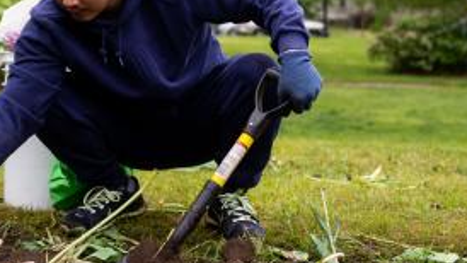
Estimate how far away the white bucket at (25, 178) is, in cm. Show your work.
Opposite edges: (32, 136), (32, 210)
Real size ≈ 30.1 cm
Size in pixels = 210 - 136 = 74 px
Focal length ≈ 1050 px
Distance = focal length · real size / size in pixels = 1050 · 30.1 / 74 = 427.1 cm
